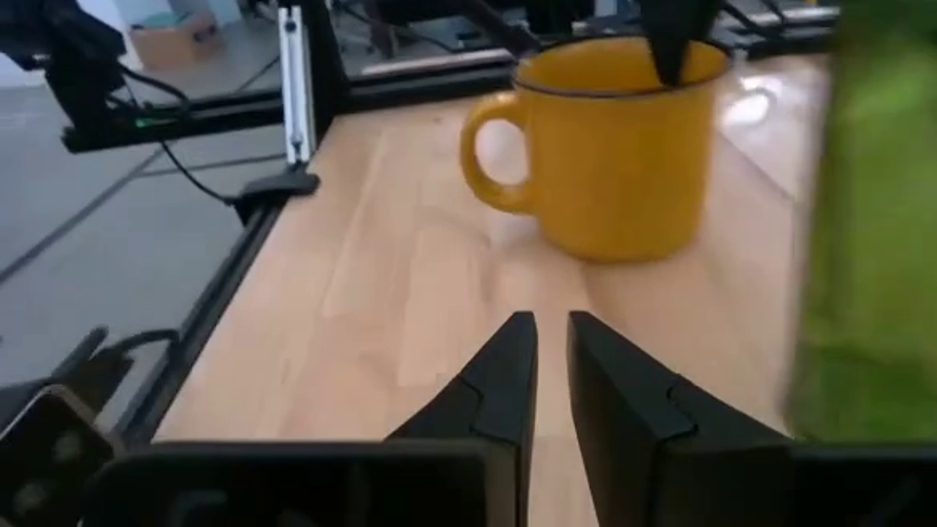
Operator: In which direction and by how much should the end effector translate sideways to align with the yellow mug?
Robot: 3.9 centimeters to the right
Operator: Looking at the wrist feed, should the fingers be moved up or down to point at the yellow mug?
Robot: up
